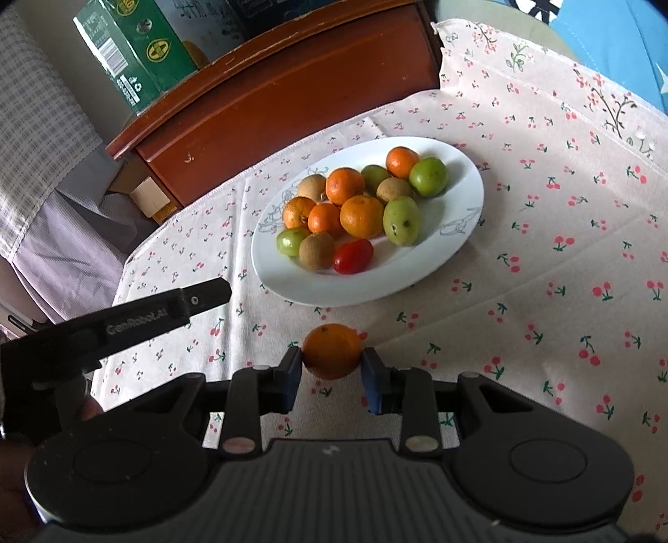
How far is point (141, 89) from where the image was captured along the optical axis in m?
0.292

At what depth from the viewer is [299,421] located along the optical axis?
0.173m

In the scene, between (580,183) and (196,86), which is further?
(196,86)

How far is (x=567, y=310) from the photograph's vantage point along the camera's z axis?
0.455 feet

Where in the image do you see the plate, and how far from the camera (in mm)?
[467, 200], 208 mm

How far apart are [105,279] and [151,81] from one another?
44.5 centimetres

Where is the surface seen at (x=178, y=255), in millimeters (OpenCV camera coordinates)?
(-199, -34, 377)

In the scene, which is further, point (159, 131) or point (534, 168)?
point (159, 131)

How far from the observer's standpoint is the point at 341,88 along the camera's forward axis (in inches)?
13.97

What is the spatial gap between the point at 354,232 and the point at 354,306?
57 millimetres

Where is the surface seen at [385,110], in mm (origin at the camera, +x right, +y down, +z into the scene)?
(75, -228, 367)

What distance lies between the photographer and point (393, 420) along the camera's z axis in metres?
0.151

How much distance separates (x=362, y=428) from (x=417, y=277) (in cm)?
9.4

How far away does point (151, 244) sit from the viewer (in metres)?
0.439

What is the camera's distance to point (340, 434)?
158 millimetres

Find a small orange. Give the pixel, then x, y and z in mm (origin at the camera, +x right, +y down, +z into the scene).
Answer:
(331, 350), at (1, 30, 135)

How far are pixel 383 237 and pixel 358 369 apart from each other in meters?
0.102

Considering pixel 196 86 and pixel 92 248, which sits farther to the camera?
pixel 92 248

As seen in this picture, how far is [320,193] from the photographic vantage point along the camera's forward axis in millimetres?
280
